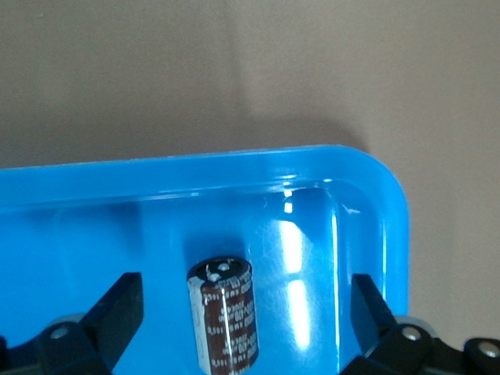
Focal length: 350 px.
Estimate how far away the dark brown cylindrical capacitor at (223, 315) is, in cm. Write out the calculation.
Physical size ≈ 2.8 cm
Edge pixels: (192, 319), (255, 313)
Apparent size = √((255 - 192)² + (319 - 313)²) = 63 px
Distance = focal length · physical size / apparent size = 350 · 2.8 / 63 = 15.6 cm
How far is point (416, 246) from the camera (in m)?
0.191
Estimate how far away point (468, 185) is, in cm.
18.8
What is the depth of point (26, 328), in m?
0.175
